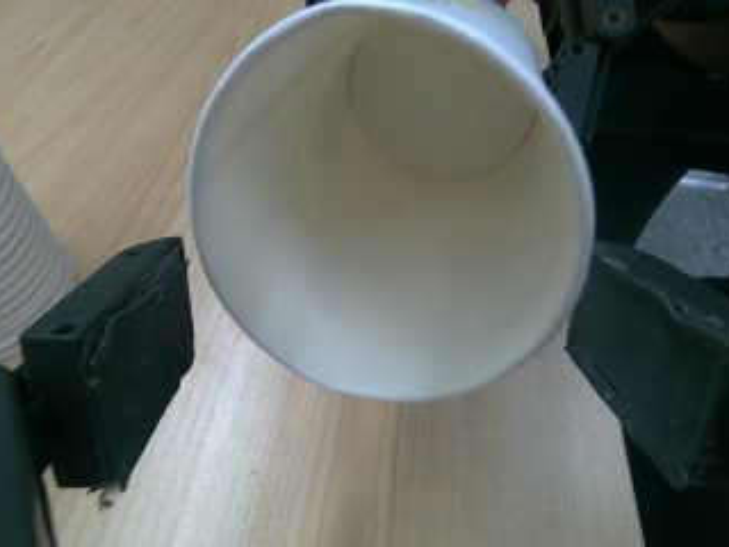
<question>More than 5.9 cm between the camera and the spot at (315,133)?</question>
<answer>Yes</answer>
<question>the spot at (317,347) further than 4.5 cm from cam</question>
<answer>Yes</answer>
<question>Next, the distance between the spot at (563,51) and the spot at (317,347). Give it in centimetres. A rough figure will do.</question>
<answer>9 cm</answer>
